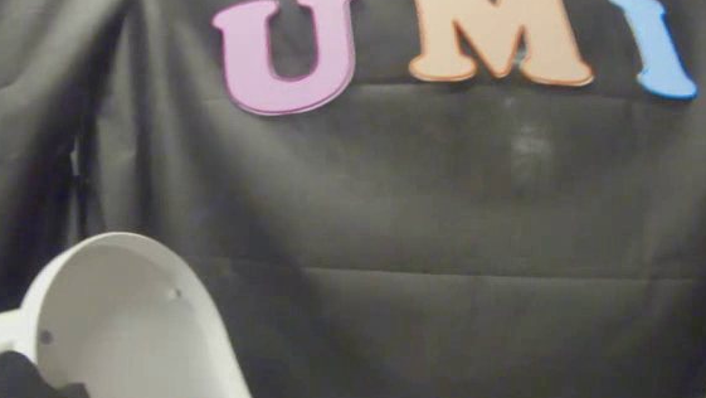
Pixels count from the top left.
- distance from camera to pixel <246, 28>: 80.8 centimeters
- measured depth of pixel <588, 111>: 67.7 centimeters
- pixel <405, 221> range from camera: 72.5 centimeters
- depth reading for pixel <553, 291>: 65.5 centimeters
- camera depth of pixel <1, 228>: 50.6 centimeters
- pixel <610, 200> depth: 65.4 centimeters
